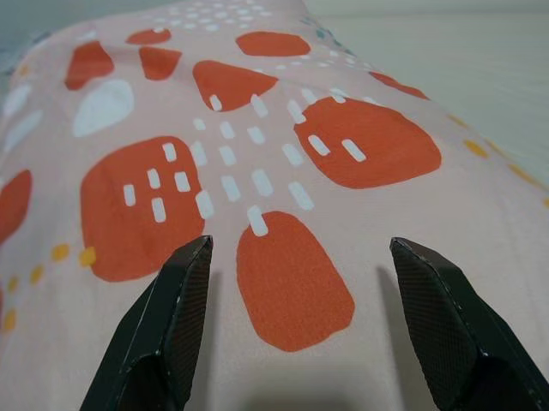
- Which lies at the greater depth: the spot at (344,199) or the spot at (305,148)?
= spot at (305,148)
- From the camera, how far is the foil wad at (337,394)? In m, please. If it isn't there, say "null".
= null
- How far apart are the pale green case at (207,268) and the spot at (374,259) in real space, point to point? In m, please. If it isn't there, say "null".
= null
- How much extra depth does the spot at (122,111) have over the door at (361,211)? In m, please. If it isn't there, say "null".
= null
